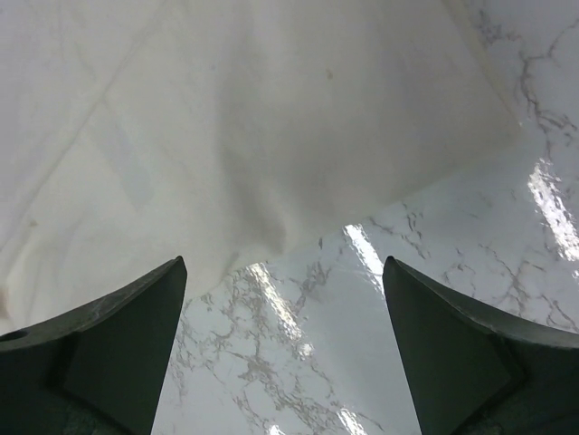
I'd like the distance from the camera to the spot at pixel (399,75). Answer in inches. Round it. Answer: 6
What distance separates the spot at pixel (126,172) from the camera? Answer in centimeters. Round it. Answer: 24
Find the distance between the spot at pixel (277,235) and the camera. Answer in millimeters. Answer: 202
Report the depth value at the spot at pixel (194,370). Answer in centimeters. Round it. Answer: 28
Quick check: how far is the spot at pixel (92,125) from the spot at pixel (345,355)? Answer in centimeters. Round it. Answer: 22
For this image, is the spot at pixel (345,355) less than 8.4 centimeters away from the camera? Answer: No
